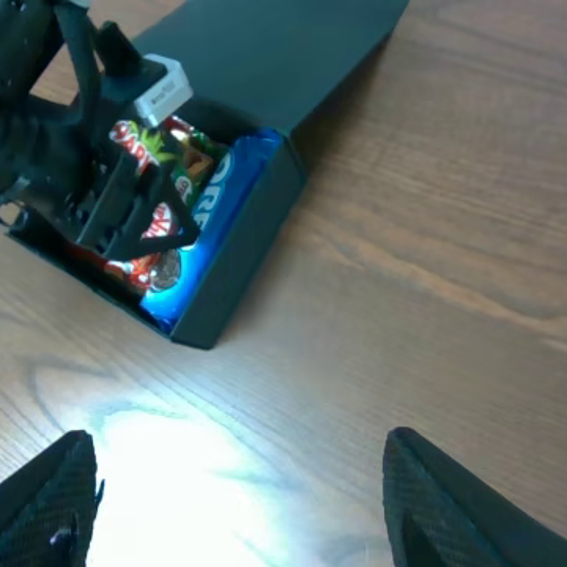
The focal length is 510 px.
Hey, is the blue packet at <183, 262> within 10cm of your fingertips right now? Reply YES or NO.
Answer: NO.
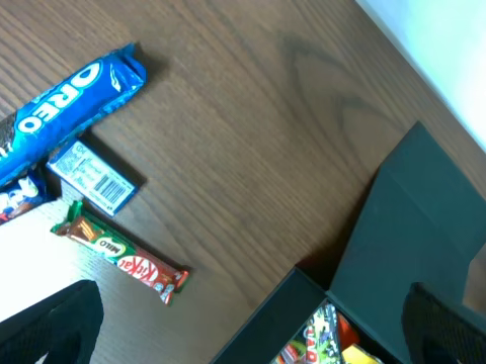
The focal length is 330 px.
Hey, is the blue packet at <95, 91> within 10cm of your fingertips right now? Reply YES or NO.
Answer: NO.
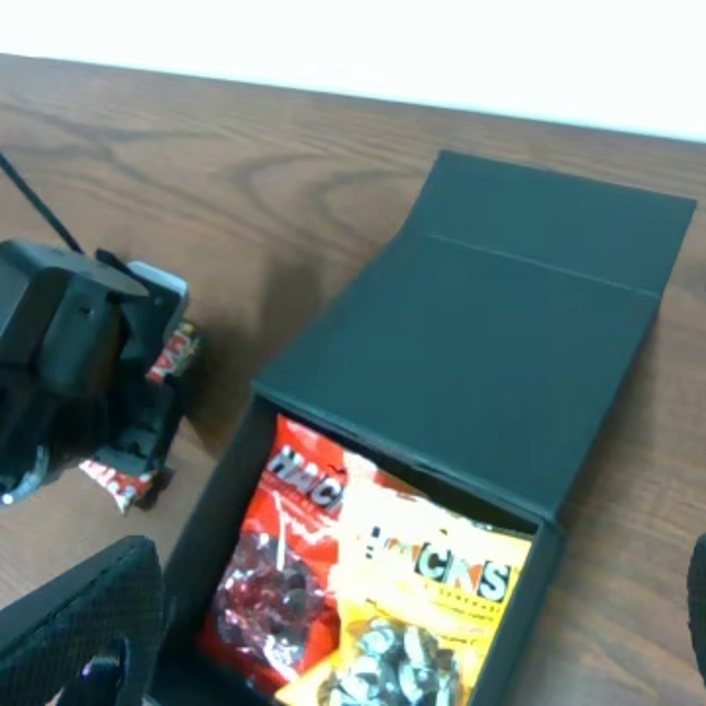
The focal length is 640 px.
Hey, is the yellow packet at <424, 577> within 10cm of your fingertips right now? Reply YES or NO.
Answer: NO.
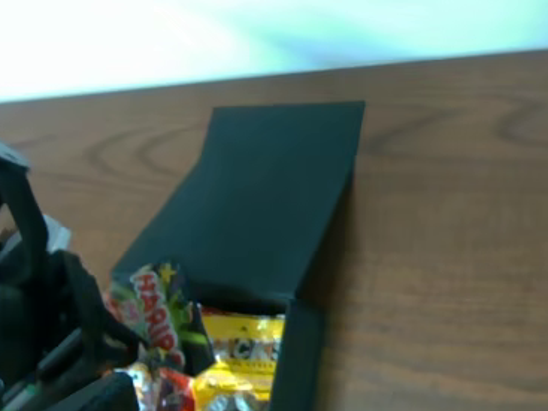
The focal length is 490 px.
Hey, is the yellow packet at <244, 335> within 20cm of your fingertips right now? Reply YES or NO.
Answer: NO.
